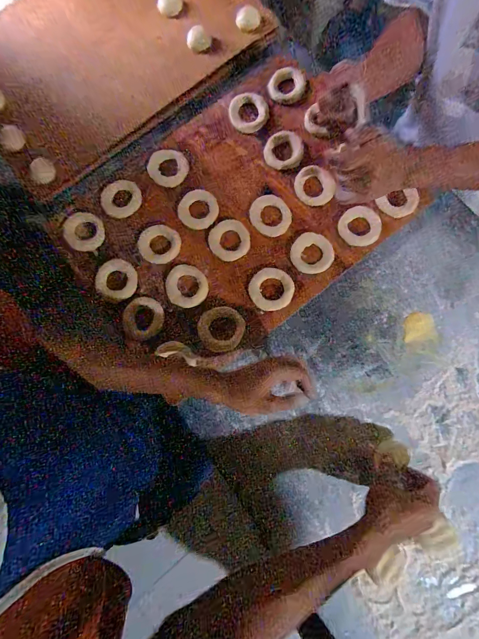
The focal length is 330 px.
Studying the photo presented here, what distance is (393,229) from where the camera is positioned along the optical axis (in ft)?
1.920

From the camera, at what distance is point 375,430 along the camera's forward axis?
522 millimetres

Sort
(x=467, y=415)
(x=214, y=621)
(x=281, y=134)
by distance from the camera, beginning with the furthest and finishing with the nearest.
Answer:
(x=281, y=134)
(x=467, y=415)
(x=214, y=621)

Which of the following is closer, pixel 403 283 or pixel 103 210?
pixel 403 283

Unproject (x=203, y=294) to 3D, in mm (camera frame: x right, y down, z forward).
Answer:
(-65, -45, 586)

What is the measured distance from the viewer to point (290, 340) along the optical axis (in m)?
0.555

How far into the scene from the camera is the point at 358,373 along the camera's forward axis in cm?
54.1

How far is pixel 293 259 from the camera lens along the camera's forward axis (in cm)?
58.5

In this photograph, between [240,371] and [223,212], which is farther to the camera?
[223,212]

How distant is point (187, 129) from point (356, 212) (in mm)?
375

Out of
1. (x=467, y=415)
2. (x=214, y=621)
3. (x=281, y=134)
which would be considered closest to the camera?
(x=214, y=621)

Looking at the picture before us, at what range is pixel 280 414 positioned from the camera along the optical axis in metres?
0.542

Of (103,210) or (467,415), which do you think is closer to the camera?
(467,415)

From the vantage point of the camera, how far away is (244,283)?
583 millimetres

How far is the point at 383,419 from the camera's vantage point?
0.528 meters

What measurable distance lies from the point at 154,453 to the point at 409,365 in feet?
1.424

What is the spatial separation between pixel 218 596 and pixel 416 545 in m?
0.316

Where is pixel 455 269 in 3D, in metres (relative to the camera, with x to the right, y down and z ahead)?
(0.373, -0.086, 0.567)

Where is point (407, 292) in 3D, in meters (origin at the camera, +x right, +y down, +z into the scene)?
(0.289, -0.046, 0.563)

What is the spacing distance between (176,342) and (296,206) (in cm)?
33.0

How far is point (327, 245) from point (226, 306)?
21.2cm

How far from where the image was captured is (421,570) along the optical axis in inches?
19.37

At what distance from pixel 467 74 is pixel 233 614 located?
0.830m
